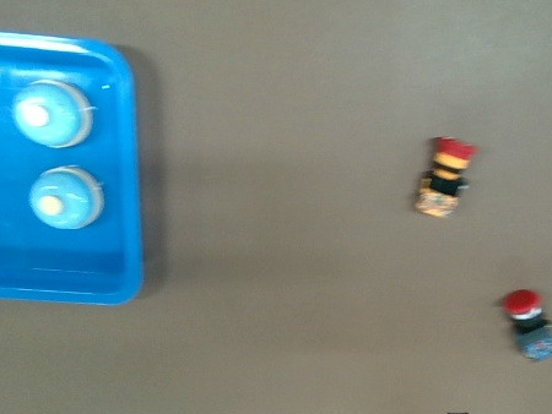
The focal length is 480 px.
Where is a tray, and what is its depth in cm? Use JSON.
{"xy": [115, 287], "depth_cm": 50.5}
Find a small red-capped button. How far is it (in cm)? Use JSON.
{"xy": [531, 323], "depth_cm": 52.8}
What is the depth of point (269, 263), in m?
0.526
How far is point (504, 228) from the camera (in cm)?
51.8
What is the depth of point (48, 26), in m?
0.449
